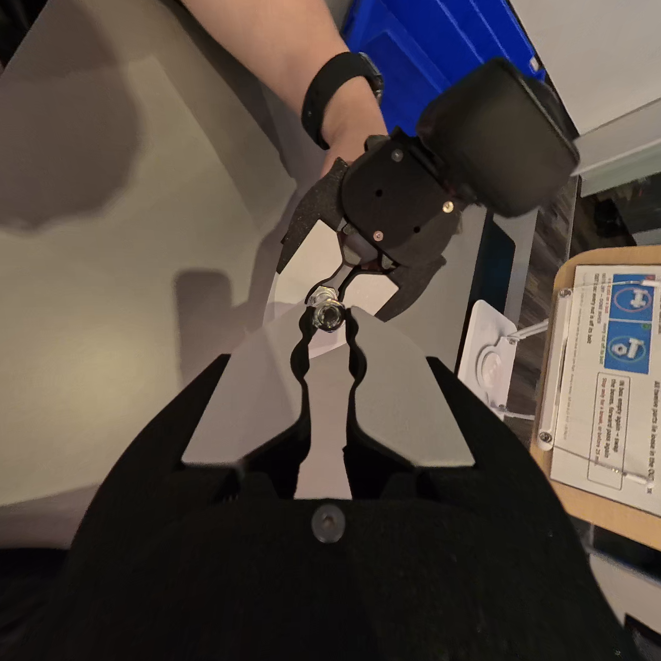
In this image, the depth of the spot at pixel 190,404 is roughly 8 centimeters.
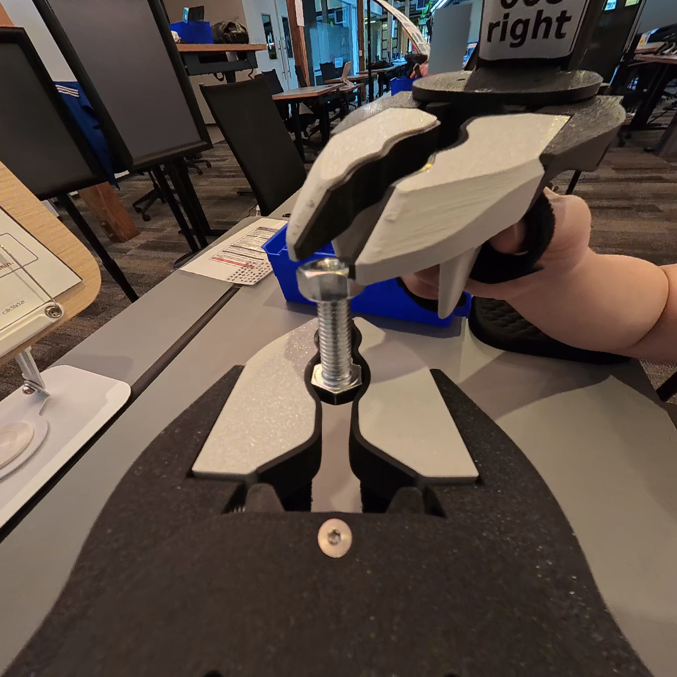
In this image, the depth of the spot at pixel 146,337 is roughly 44 centimeters.
